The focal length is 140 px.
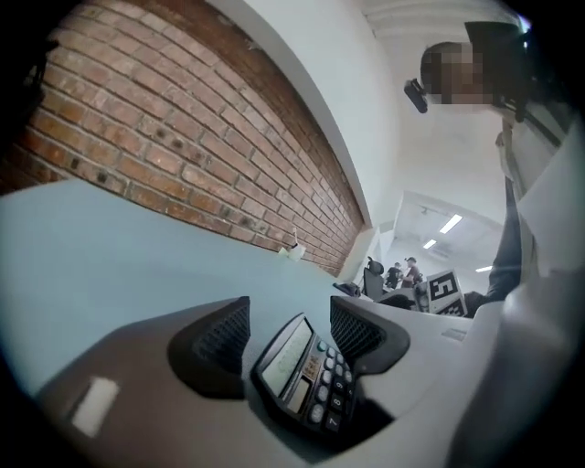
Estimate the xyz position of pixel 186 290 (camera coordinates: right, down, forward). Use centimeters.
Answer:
(-16.1, 8.9, 17.3)

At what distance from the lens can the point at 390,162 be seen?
1.26 meters

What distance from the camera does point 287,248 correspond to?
804mm

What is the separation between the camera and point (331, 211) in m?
1.02

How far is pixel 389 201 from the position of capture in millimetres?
1627

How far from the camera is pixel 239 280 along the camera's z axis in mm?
293

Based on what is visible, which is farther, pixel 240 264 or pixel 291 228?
pixel 291 228

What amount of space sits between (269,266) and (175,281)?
32.8cm

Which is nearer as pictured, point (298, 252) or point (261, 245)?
point (261, 245)

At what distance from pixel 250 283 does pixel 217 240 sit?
0.716ft

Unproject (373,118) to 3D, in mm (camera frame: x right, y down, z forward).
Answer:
(573, -810, 731)

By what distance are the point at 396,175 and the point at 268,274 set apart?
2141 mm

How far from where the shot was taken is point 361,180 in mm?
888

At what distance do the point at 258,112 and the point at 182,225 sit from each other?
0.48m

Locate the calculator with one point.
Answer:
(307,375)

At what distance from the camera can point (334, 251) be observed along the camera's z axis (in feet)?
4.33

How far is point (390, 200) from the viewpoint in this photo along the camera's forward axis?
1619 millimetres
